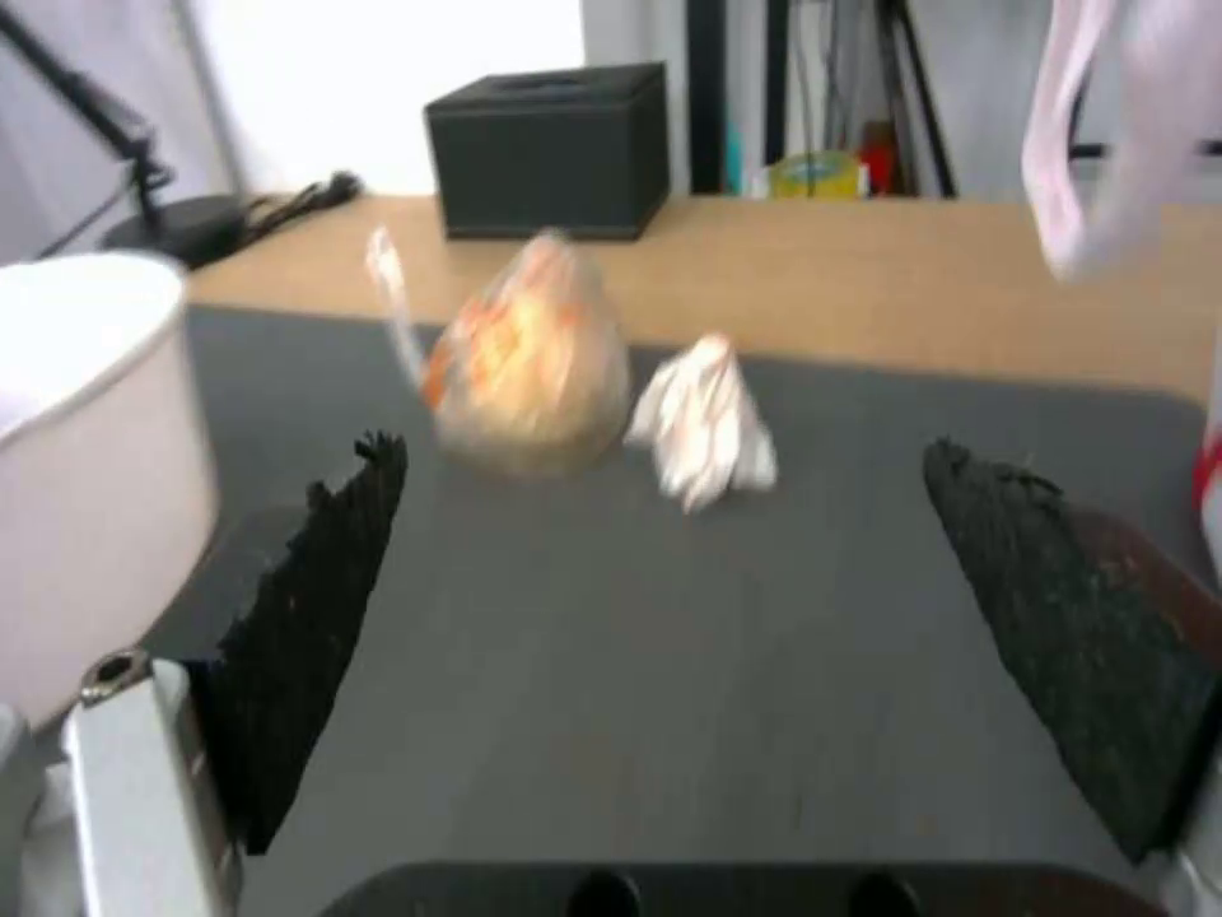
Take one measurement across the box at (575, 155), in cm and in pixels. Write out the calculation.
Physical size ≈ 21.7 cm
Edge pixels: (434, 165), (667, 149)
Size in the image = √((667 - 434)² + (165 - 149)²) = 234 px
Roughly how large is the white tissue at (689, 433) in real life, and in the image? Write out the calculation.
Physical size ≈ 5.4 cm
Edge pixels: (653, 449), (754, 405)
Size in the image = √((754 - 653)² + (449 - 405)²) = 110 px
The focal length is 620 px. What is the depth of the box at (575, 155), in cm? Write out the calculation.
Depth = focal length × physical size / size in the image = 620 × 21.7 / 234 = 57.5 cm
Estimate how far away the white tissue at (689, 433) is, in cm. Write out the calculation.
Depth = focal length × physical size / size in the image = 620 × 5.4 / 110 = 30.4 cm
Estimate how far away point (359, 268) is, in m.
0.586
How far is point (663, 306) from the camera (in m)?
0.450
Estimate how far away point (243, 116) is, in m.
0.822
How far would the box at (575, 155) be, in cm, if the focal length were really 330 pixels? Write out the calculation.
Depth = focal length × physical size / size in the image = 330 × 21.7 / 234 = 30.6 cm
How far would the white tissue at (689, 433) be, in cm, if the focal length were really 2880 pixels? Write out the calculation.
Depth = focal length × physical size / size in the image = 2880 × 5.4 / 110 = 141.4 cm
